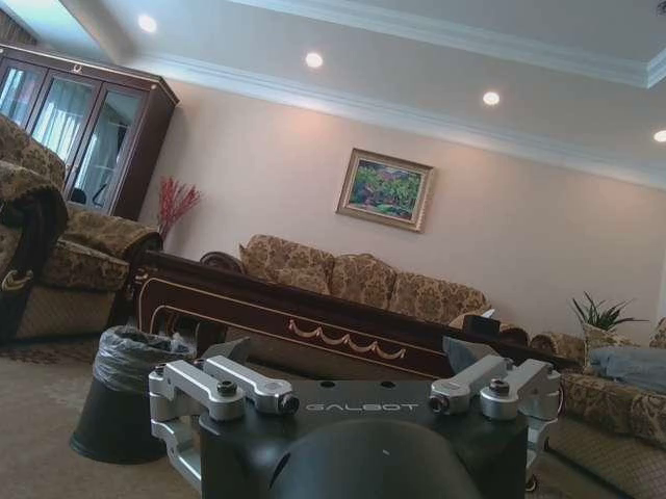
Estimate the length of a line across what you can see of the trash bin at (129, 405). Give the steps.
Physical size ≈ 33.4 cm
Edge pixels: (113, 462), (150, 335)
Size in the image = sqrt((150 - 113)^2 + (462 - 335)^2) = 132 px
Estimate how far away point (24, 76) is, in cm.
365.6
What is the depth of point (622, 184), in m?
3.769
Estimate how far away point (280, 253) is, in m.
3.437
